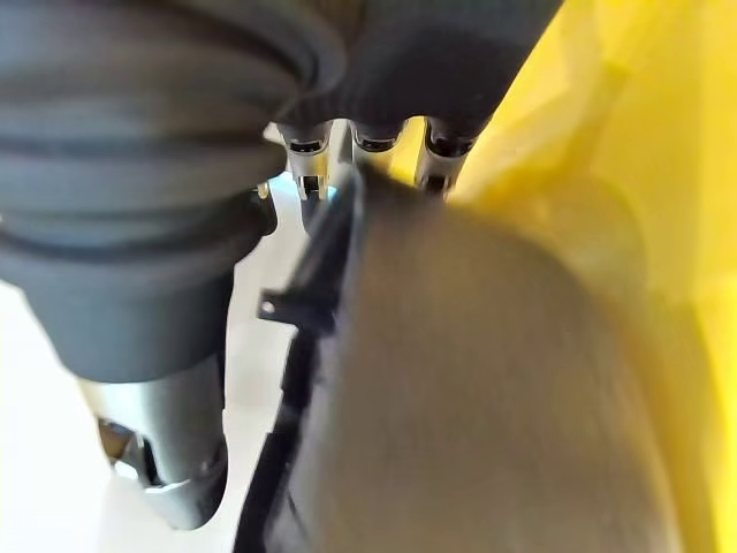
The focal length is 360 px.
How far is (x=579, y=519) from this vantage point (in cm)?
9.7

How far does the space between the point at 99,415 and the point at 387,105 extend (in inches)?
3.58

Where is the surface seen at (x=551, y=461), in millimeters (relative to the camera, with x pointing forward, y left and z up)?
(101, -55, -46)

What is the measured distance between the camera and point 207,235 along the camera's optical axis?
5.7cm

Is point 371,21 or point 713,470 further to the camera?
point 713,470

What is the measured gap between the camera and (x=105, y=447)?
0.086 meters

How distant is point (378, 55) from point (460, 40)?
0.015 meters

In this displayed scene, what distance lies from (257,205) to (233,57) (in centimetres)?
2.5

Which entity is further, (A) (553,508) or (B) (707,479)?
(B) (707,479)

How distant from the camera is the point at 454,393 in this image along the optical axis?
89 millimetres

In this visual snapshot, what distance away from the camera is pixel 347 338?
0.086m

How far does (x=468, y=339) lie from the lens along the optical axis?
9.9 cm

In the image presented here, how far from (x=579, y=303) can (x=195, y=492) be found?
0.430 ft

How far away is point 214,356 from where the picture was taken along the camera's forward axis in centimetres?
7.9

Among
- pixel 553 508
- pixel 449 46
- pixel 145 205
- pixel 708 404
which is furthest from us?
pixel 708 404

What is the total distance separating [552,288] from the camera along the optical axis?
0.389ft

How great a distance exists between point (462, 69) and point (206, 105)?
0.056 metres

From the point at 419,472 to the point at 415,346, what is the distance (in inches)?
1.12

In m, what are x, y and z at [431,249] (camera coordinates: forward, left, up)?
(0.106, -0.023, 0.013)

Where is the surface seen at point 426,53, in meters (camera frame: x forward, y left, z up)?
(0.070, -0.015, 0.046)

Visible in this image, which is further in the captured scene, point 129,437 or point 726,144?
point 726,144

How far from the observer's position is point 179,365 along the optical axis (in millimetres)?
67

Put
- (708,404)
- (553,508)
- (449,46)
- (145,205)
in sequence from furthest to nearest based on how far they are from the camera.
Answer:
(708,404), (553,508), (449,46), (145,205)
